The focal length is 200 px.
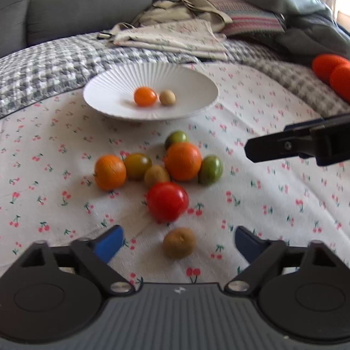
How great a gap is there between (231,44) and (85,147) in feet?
1.859

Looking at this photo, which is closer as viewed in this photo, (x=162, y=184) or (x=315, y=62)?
(x=162, y=184)

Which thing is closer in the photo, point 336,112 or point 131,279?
point 131,279

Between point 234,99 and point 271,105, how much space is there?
0.262 feet

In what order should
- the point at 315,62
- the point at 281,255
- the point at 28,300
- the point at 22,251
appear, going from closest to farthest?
the point at 28,300 → the point at 281,255 → the point at 22,251 → the point at 315,62

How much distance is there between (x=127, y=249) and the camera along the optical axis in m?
0.166

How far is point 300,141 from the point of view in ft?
0.378

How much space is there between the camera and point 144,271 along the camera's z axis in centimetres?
15.4

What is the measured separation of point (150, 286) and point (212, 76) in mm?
454

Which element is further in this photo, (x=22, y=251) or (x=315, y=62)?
(x=315, y=62)

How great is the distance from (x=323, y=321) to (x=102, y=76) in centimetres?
39.4

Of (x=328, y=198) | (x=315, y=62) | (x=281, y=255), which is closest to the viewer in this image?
(x=281, y=255)

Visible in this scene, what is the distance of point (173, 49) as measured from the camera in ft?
1.415

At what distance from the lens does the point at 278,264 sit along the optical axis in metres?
0.075

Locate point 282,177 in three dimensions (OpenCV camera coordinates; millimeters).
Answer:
(141, 2, 236)

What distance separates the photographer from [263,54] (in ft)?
1.846

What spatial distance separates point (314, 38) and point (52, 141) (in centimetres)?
77.6

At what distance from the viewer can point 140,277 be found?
150 mm

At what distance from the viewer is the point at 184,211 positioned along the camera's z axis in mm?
180

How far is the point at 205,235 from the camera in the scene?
180 millimetres

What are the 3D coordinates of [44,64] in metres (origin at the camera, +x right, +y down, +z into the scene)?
(-0.289, -0.248, 0.324)

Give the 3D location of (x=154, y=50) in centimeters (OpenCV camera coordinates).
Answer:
(-5.1, -30.7, 42.4)

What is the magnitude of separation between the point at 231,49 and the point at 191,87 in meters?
0.317
